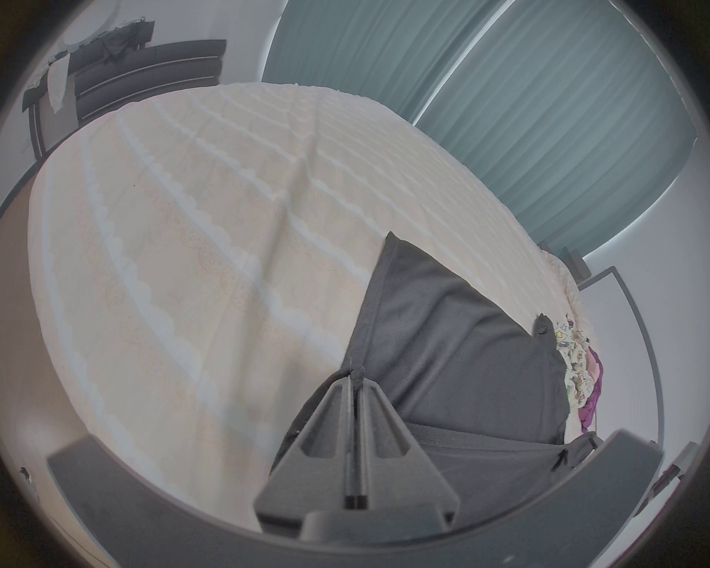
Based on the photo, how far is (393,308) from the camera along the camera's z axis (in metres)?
0.177

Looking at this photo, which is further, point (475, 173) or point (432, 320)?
point (475, 173)

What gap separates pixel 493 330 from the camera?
23.9 cm

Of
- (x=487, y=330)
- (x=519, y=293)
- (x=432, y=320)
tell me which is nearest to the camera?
(x=432, y=320)

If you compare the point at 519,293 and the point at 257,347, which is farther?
the point at 519,293

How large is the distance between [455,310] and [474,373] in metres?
0.078

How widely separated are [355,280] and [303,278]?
1.91 inches

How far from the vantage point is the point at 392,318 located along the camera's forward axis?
171 mm

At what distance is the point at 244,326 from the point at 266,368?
1.23 inches

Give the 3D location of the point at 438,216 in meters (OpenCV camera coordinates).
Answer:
(0.162, -0.129, 0.338)

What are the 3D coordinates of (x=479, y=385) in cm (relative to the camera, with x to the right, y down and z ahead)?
(14.5, 11.6, 18.2)

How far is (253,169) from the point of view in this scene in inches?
7.56

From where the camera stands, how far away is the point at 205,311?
0.367ft

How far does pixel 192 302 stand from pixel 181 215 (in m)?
0.088

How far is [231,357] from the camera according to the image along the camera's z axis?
104 millimetres

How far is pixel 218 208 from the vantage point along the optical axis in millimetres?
151

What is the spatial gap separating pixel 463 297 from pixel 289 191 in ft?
0.807

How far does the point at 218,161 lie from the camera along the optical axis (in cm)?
17.6

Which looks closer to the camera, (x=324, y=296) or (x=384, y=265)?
(x=324, y=296)

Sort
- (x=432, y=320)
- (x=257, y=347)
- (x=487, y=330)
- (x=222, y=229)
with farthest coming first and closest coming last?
(x=487, y=330)
(x=432, y=320)
(x=222, y=229)
(x=257, y=347)

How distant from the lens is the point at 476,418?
0.154 m

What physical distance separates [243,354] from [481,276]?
36.1 cm

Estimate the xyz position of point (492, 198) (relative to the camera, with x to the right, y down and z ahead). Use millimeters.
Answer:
(703, -438, 798)
